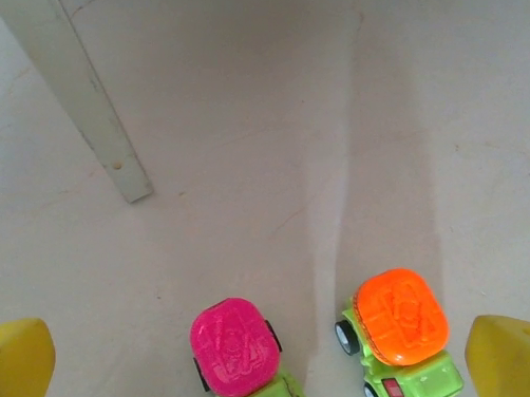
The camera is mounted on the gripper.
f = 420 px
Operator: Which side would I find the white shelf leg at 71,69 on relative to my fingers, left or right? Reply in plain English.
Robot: The white shelf leg at 71,69 is positioned to the gripper's left.
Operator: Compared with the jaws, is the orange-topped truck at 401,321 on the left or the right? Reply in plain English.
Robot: Aligning the TCP with the orange-topped truck at 401,321 requires a shift to the right.
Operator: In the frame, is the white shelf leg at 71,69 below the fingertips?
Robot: No.
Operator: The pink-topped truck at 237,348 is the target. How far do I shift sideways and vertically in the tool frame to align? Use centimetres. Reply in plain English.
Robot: The in-plane displacement from the gripper axis to the pink-topped truck at 237,348 amounts to 0.6 cm left and 3.1 cm down.
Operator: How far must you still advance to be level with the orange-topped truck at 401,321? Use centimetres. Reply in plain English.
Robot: Along the gripper's pointing direction, the orange-topped truck at 401,321 lies ahead of the fingertips by 3.2 cm.
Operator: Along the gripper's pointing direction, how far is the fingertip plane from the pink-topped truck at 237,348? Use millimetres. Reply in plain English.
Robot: Along the gripper's pointing direction, the pink-topped truck at 237,348 lies ahead of the fingertips by 25 mm.
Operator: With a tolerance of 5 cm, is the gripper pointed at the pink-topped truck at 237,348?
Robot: Yes.
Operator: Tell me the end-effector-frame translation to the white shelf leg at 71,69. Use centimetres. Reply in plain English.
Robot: The fingertips will meet the white shelf leg at 71,69 after a gripper-frame move of 4.9 cm left, 5.2 cm up and 4.0 cm forward.
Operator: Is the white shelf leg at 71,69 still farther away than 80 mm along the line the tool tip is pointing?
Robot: No.
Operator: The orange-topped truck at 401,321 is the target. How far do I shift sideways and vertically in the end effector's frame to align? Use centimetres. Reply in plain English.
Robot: To center the orange-topped truck at 401,321 on the tool axis, the gripper moves 4.6 cm right and 2.5 cm down.
